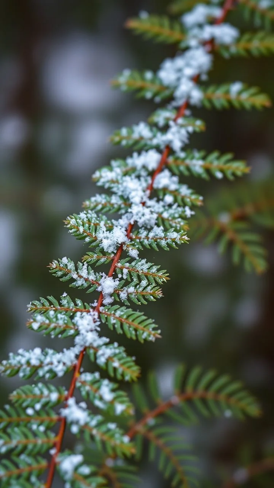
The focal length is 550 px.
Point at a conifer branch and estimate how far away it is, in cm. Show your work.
Location: (157, 28)
Edge pixels: (126, 22), (185, 34)
Size in pixels = √((185 − 126)² + (34 − 22)²) = 60 px
Actual size ≈ 2.4 cm
Distance from the camera = focal length × actual size / size in pixels = 550 × 2.4 / 60 = 22.0 cm
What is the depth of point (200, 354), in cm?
29.7
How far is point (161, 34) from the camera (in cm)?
21.7
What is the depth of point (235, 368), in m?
0.29
